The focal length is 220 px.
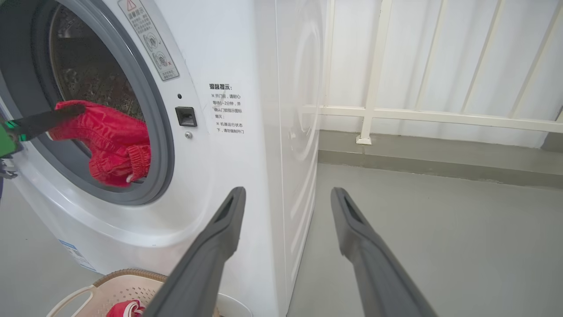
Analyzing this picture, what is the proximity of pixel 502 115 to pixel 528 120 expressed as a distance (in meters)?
0.10

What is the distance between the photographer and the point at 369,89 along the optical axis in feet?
3.40

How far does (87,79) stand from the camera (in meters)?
0.55

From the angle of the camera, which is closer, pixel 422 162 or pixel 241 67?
pixel 241 67

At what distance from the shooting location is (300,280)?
0.58 m

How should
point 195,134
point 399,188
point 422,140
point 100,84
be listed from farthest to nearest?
1. point 422,140
2. point 399,188
3. point 100,84
4. point 195,134

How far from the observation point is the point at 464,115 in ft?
3.32

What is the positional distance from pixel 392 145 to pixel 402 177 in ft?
0.71

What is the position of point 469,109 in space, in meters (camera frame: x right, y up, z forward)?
(0.879, 0.325, 1.018)

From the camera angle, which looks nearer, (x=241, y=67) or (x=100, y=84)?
(x=241, y=67)

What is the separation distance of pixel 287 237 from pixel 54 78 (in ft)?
1.78

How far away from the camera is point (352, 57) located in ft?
3.35

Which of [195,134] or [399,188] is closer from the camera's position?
[195,134]

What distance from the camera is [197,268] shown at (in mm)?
67

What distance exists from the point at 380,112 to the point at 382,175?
0.32m

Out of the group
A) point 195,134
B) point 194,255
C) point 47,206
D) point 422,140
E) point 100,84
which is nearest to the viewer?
point 194,255

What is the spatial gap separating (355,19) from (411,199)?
81.2cm

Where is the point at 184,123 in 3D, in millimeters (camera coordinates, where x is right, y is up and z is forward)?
(-119, 64, 261)

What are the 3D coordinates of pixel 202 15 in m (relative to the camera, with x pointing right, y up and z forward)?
(-0.067, 0.134, 0.177)

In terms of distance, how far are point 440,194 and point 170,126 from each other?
0.99 m

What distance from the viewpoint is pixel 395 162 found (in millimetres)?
1040

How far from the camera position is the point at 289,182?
350 mm

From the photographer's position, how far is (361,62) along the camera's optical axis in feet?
3.35
